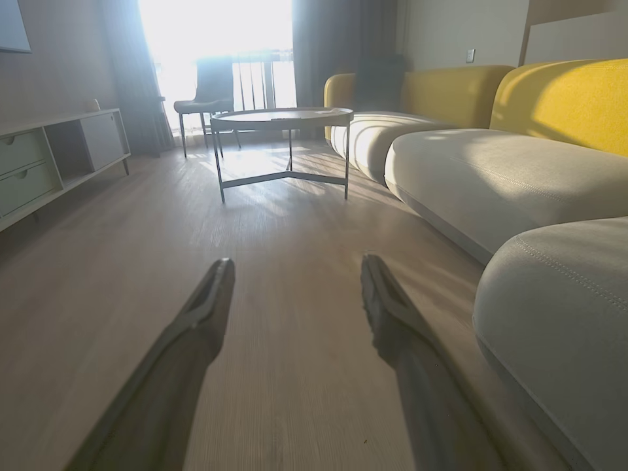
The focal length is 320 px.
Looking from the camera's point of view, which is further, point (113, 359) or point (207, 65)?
point (207, 65)

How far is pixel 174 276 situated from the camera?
1.179m

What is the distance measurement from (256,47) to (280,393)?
4.093 metres

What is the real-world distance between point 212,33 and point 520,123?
3.491 metres

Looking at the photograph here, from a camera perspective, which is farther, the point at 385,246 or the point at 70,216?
the point at 70,216

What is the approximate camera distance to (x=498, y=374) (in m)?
0.662

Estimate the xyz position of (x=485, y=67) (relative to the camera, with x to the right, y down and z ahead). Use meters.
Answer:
(1.048, -1.027, 1.922)

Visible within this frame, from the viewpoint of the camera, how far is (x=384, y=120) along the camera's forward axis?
2.254m

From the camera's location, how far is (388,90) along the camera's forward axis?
2996mm

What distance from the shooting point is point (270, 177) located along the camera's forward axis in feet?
6.481

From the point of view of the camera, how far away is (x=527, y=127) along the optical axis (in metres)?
1.542

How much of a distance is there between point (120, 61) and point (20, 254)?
2.736 m

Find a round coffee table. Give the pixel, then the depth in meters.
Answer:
(281, 120), 1.585 meters

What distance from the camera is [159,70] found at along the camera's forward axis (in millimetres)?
3574

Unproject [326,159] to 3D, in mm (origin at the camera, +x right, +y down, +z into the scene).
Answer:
(107, -658, 2764)

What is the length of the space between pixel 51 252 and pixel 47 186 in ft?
1.288

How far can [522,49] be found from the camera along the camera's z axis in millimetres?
2080

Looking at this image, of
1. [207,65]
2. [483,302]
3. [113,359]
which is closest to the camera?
[483,302]
